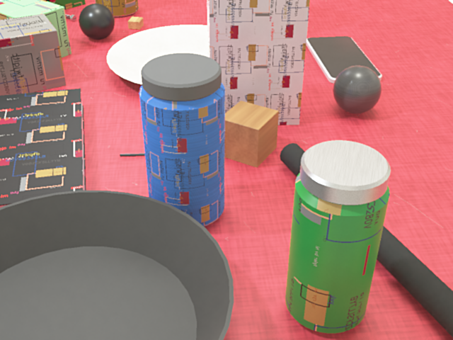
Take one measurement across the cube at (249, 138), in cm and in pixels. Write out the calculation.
True size ≈ 6.7 cm
Edges: (248, 164), (252, 104)
Size in pixels = √((252 - 248)² + (164 - 104)²) = 60 px
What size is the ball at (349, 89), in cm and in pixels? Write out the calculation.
True size ≈ 5.6 cm
Edges: (333, 89), (381, 89)
Size in pixels = 381 - 333 = 48 px
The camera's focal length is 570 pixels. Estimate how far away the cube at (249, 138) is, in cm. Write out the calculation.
Depth = focal length × true size / size in pixels = 570 × 6.7 / 60 = 63.6 cm
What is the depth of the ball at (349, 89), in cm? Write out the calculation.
Depth = focal length × true size / size in pixels = 570 × 5.6 / 48 = 66.5 cm
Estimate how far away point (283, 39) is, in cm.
61.6
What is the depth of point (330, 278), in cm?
38.5
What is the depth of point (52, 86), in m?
0.754
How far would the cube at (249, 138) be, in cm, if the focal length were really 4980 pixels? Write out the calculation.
Depth = focal length × true size / size in pixels = 4980 × 6.7 / 60 = 556.1 cm
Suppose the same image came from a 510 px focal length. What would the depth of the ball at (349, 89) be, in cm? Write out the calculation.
Depth = focal length × true size / size in pixels = 510 × 5.6 / 48 = 59.5 cm
